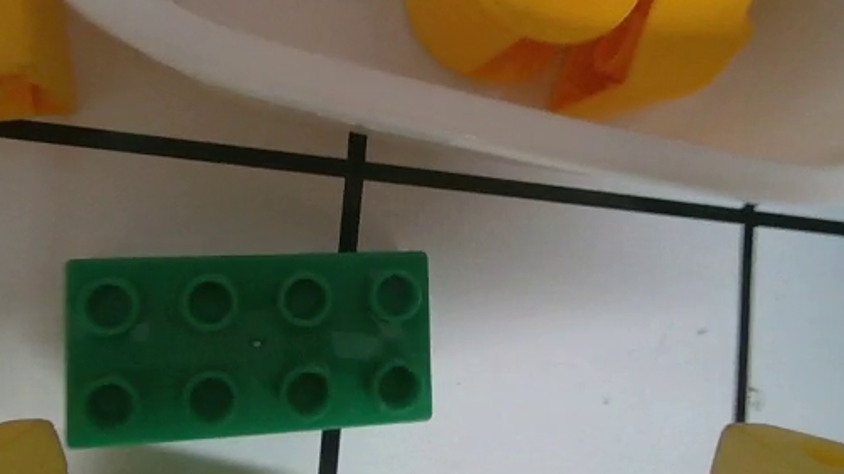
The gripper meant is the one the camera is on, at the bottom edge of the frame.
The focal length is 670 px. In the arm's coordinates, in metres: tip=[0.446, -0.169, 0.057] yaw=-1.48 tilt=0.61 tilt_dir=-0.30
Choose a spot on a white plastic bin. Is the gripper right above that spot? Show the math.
White plastic bin: at (266, 76)
Where the gripper would land: (350, 418)
Error right in the image ≈ -0.019 m
Error up in the image ≈ 0.048 m
Image right, in the arm's axes = (cos(yaw), sin(yaw)) = (cos(-1.48), sin(-1.48)) = (0.091, -0.996)
Image up, in the arm's axes = (-sin(yaw), cos(yaw)) = (0.996, 0.091)
Move = error right * image right + error up * image up = -0.019 * (0.091, -0.996) + 0.048 * (0.996, 0.091) = (0.046, 0.023) m
New position = tip + move = (0.446, -0.169) + (0.046, 0.023) = (0.492, -0.146) m
Distance to move = sqrt(0.046^2 + 0.023^2) = 0.051 m
Lined up (within 0.02 m)? 0.051 >= 0.02, so no
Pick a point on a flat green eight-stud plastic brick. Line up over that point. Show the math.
Flat green eight-stud plastic brick: at (247, 348)
Where the gripper would land: (350, 418)
Error right in the image ≈ -0.018 m
Error up in the image ≈ 0.014 m
Image right, in the arm's axes = (cos(yaw), sin(yaw)) = (cos(-1.48), sin(-1.48)) = (0.091, -0.996)
Image up, in the arm's axes = (-sin(yaw), cos(yaw)) = (0.996, 0.091)
Move = error right * image right + error up * image up = -0.018 * (0.091, -0.996) + 0.014 * (0.996, 0.091) = (0.012, 0.019) m
New position = tip + move = (0.446, -0.169) + (0.012, 0.019) = (0.458, -0.150) m
Distance to move = sqrt(0.012^2 + 0.019^2) = 0.022 m
Lined up already (within 0.02 m)? 0.022 >= 0.02, so no
